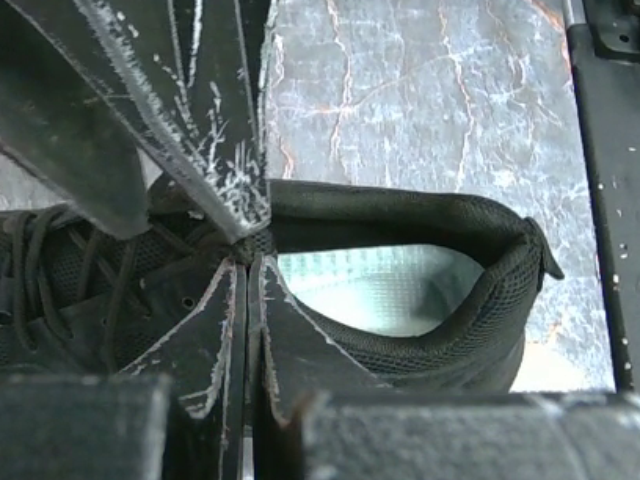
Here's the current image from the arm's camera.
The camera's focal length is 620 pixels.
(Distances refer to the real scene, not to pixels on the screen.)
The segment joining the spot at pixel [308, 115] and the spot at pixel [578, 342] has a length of 180 mm.
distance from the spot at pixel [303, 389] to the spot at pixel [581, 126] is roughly 343 mm
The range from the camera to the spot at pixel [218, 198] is 124 mm.
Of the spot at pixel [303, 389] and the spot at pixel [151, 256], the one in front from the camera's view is the spot at pixel [303, 389].
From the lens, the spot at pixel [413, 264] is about 259 mm away.
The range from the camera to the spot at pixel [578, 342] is 316 mm.
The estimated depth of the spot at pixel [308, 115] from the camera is 344 mm.
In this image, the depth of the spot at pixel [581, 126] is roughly 371 mm.
